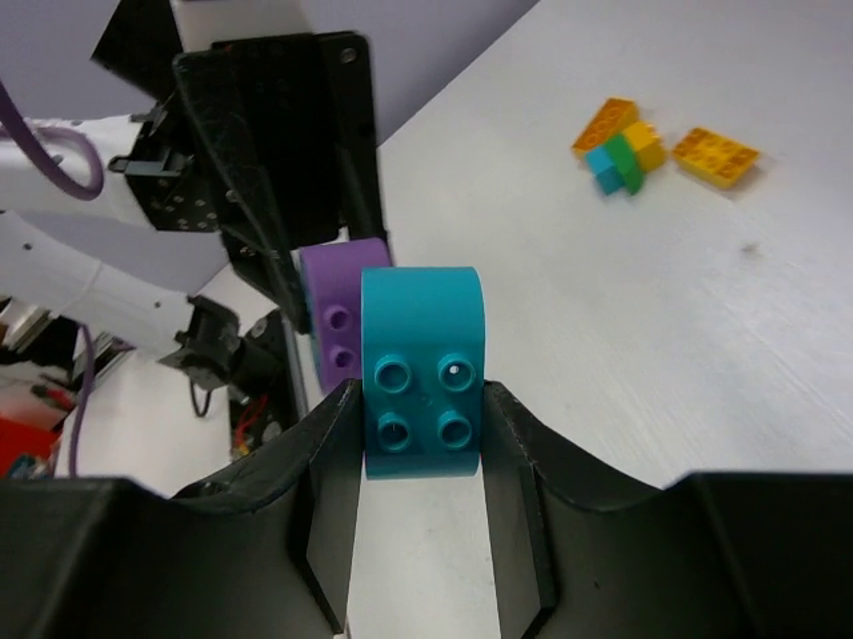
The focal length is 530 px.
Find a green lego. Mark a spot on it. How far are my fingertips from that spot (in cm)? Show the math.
Where the fingertips would meet: at (422, 390), depth ≈ 14.9 cm
Green lego: at (617, 147), depth ≈ 46.3 cm
Forward = object depth - fingertip depth = 46.3 - 14.9 = 31.4 cm
Right of the fingertips ≈ 17.4 cm
Down from the fingertips ≈ -17.2 cm
Straight-line distance = sqrt(forward^2 + right^2 + down^2) = sqrt(31.4^2 + 17.4^2 + (-17.2)^2) = 39.8 cm
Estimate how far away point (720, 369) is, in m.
0.364
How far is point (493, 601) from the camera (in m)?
0.387
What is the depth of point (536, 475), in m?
0.079
